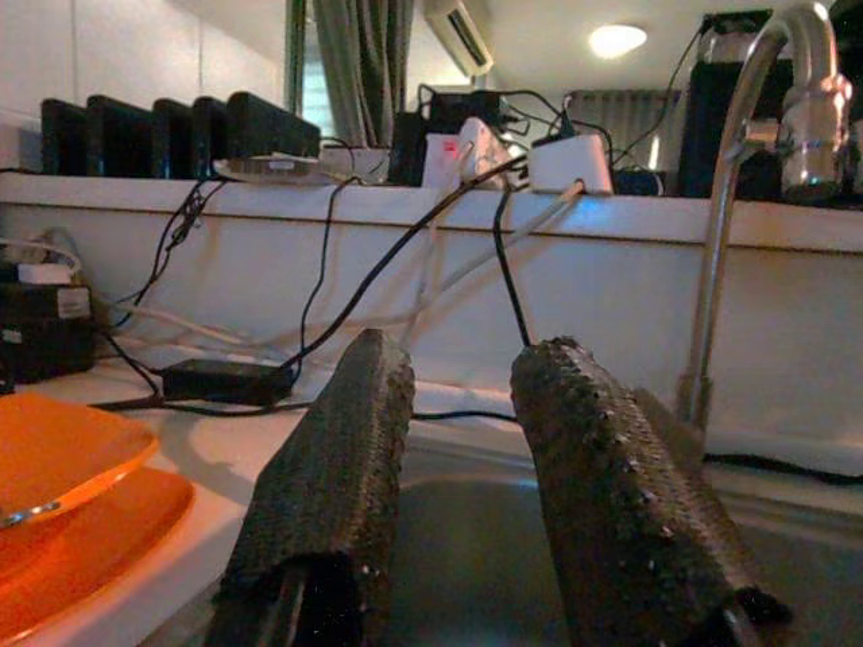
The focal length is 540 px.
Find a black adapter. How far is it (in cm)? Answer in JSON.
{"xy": [213, 380], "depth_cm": 57.8}
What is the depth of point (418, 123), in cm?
59.7
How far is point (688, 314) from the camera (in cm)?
47.5
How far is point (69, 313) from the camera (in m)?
0.63
